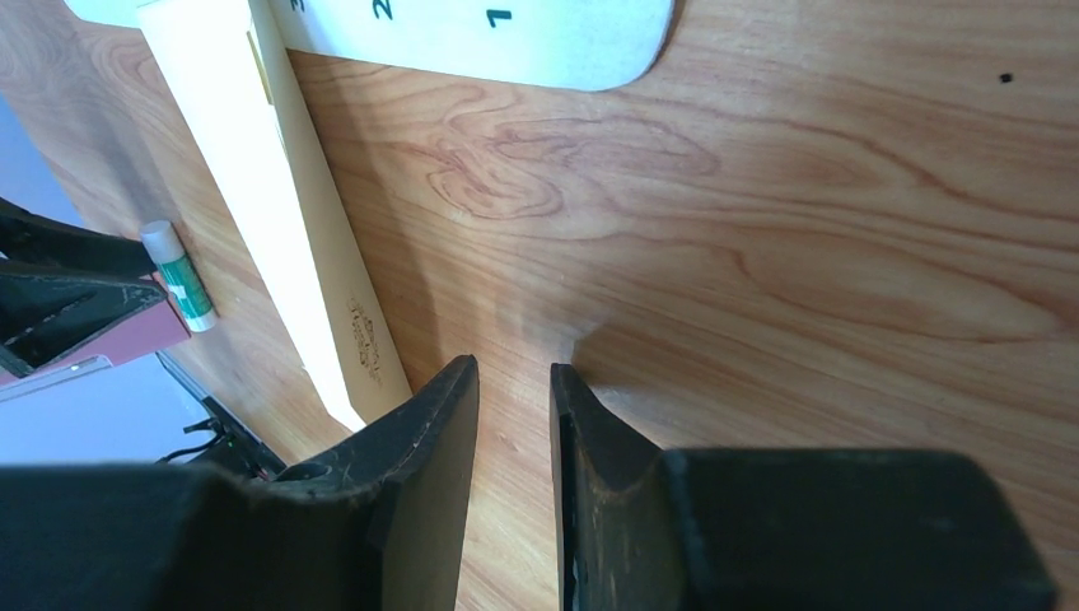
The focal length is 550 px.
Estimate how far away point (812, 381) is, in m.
0.102
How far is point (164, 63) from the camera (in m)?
0.223
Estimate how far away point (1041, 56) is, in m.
0.062
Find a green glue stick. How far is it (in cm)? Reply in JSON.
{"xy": [163, 245], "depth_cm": 35.4}
